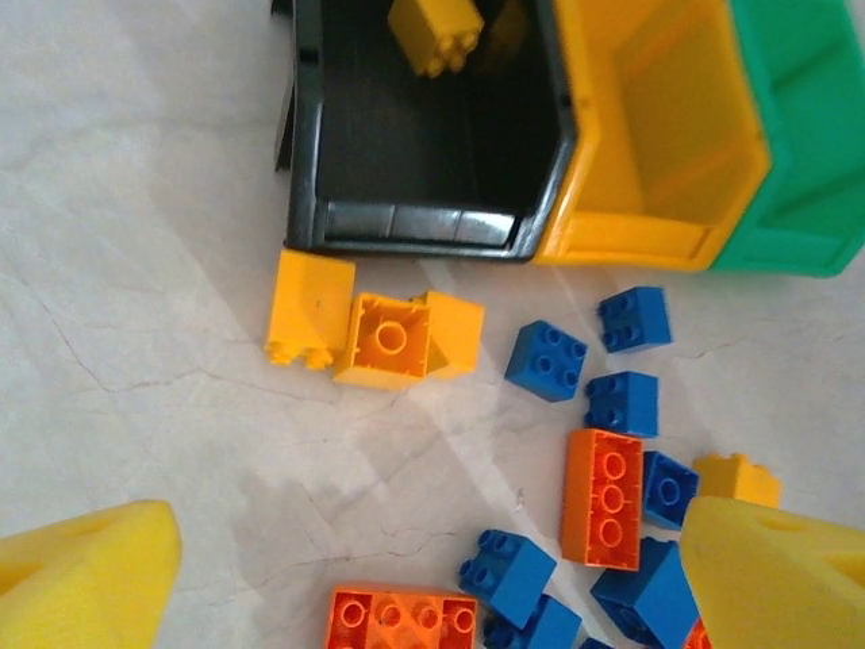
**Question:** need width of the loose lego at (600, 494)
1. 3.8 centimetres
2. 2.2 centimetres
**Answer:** 1. 3.8 centimetres

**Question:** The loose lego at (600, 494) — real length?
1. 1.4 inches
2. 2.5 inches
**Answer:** 2. 2.5 inches

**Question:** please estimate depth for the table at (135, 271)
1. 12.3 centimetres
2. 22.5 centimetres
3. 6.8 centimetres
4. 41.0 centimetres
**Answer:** 2. 22.5 centimetres

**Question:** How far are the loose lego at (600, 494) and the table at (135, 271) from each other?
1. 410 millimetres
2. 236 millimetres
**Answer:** 2. 236 millimetres

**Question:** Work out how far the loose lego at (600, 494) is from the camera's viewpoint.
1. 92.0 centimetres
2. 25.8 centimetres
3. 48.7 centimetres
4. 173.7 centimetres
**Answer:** 2. 25.8 centimetres

